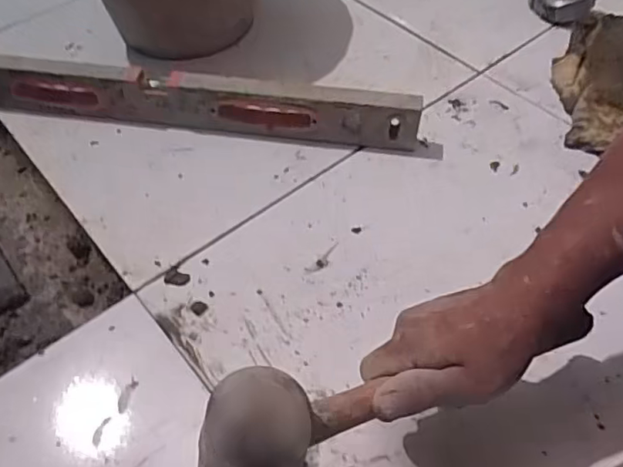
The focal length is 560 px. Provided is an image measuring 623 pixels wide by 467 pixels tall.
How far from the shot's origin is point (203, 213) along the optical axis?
571mm

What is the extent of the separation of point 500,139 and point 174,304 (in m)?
0.40

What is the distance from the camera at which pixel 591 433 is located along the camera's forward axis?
0.44 m

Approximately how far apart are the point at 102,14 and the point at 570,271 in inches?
28.29

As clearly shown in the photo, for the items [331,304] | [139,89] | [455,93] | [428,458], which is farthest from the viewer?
[455,93]

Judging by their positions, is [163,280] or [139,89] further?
[139,89]

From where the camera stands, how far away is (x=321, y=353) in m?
0.47

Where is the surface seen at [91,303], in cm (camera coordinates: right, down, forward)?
(-22.0, 7.0, 54.8)

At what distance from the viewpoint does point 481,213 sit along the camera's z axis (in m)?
0.57

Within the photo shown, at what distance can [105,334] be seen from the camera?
48.5cm

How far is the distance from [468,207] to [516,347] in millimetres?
254

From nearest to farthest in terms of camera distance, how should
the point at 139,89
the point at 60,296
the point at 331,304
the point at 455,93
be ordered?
the point at 331,304, the point at 60,296, the point at 139,89, the point at 455,93

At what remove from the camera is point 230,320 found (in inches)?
19.35

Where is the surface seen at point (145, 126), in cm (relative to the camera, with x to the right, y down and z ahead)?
(-19.4, -12.5, 64.3)

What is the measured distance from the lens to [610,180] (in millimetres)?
348

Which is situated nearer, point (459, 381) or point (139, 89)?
point (459, 381)

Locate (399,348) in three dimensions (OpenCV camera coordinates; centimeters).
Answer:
(5.5, 7.3, 35.5)

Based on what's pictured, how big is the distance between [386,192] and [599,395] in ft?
0.87

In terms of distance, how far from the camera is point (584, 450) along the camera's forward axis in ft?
1.40

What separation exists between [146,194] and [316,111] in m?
0.20

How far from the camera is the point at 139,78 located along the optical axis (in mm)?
614

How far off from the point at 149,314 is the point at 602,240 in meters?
0.36

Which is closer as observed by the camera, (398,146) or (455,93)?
(398,146)
